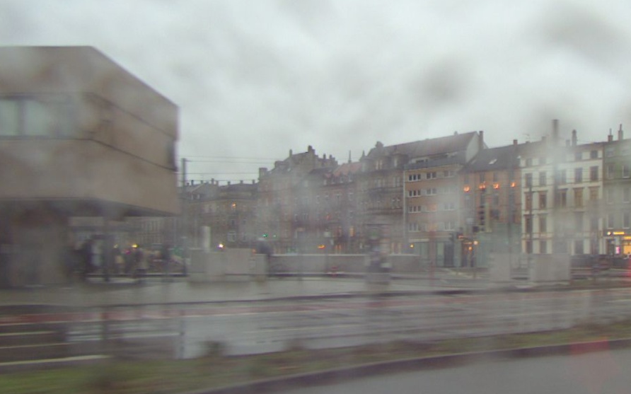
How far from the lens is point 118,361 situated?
322 inches

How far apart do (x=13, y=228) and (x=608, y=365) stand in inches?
876

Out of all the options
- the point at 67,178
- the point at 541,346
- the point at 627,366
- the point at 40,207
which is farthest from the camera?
the point at 40,207

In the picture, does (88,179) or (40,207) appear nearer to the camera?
(88,179)

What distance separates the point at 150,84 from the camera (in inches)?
1143

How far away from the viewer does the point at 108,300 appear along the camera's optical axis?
63.8 feet

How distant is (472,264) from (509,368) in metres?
33.5

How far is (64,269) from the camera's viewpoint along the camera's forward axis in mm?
25089

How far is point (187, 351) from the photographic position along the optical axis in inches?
349

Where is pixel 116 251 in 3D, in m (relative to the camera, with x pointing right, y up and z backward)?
(-12.05, -3.28, -43.80)

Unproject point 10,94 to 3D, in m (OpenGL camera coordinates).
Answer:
(-9.69, 3.12, -23.60)

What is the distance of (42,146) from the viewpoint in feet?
75.6

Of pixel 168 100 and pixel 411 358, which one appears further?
pixel 168 100

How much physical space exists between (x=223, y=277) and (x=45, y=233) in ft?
24.3

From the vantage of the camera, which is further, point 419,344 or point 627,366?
point 419,344

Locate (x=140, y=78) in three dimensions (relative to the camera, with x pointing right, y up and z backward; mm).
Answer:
(-6607, 4311, -27662)

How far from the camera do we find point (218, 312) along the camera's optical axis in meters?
31.0

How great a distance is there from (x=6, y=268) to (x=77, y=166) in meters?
4.91

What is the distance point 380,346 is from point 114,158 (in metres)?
17.7

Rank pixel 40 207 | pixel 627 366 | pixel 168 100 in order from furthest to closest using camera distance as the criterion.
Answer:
pixel 168 100 > pixel 40 207 > pixel 627 366

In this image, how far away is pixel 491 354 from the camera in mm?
8575

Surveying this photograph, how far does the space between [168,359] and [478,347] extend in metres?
3.85

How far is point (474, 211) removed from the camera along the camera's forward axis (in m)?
40.7
